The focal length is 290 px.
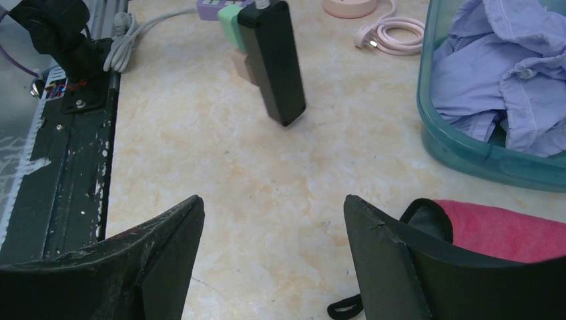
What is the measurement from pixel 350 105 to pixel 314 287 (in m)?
0.267

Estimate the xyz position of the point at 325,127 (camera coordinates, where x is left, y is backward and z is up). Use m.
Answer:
(-0.061, -0.422, 0.051)

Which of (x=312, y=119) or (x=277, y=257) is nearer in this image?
(x=277, y=257)

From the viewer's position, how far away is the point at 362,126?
0.416 meters

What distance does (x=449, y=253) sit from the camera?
7.5 centimetres

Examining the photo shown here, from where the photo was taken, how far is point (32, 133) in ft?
1.479

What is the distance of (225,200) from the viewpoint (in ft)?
1.211

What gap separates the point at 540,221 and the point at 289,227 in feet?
0.885

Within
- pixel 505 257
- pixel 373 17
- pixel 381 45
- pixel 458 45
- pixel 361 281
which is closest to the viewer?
pixel 361 281

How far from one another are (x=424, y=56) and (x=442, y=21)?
12.9cm

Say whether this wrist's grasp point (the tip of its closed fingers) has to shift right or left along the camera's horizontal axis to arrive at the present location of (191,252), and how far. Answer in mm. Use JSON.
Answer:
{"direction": "left", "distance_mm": 37}

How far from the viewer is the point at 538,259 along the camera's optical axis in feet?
0.944

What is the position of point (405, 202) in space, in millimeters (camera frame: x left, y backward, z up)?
(-148, -349, -49)

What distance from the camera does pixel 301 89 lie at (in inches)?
15.06

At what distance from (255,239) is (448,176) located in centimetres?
25.3

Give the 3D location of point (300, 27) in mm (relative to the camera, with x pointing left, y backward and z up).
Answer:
(-33, -562, 264)

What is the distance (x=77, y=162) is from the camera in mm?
417

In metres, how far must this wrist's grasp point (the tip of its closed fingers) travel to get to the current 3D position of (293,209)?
0.210

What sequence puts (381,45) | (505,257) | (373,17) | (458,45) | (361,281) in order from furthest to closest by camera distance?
(373,17) > (381,45) > (458,45) > (505,257) > (361,281)

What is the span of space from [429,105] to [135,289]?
333 millimetres

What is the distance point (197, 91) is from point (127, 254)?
444 mm

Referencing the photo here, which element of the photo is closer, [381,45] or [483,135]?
[483,135]

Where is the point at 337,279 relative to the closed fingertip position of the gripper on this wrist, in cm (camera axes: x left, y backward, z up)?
(-6.2, -15.8, -10.5)

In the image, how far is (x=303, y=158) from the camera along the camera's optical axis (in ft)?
1.295

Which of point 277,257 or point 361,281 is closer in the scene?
point 361,281

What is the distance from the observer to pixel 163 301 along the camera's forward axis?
0.316ft

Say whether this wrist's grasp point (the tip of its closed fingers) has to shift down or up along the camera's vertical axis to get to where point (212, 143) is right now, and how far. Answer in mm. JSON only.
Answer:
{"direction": "up", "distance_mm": 48}
